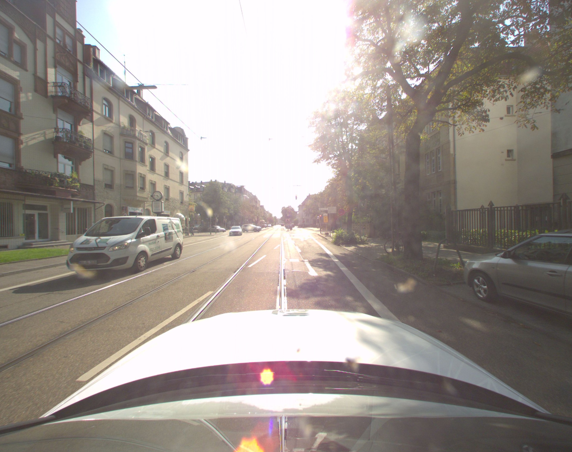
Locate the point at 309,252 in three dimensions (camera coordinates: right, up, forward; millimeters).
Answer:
(1295, -1447, 12668)

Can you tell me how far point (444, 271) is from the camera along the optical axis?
6.70m

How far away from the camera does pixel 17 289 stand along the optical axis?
19.9ft

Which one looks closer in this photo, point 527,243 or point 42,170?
point 527,243

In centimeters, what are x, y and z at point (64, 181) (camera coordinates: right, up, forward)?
(-1776, 352, 1821)

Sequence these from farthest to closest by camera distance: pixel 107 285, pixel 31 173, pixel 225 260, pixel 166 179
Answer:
pixel 166 179
pixel 31 173
pixel 225 260
pixel 107 285

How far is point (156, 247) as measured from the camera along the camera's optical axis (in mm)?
8726

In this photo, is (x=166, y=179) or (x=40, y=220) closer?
(x=40, y=220)

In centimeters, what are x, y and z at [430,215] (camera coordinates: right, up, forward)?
(1328, 94, 2075)

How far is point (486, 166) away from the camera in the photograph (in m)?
19.6

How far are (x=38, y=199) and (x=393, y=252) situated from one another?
23.0m

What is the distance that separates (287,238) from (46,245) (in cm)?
1934

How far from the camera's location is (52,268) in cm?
953

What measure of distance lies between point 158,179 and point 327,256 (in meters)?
30.0

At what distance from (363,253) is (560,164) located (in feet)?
37.4

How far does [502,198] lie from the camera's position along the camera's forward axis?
1971cm

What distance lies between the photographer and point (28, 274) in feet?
26.9

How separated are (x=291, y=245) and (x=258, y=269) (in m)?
9.10

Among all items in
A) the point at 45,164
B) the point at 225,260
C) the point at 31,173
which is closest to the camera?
the point at 225,260

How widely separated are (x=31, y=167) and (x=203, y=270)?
17487mm

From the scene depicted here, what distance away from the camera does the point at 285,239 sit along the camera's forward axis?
22369 mm

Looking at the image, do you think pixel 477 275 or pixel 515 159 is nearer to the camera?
pixel 477 275

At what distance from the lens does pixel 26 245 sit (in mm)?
15138
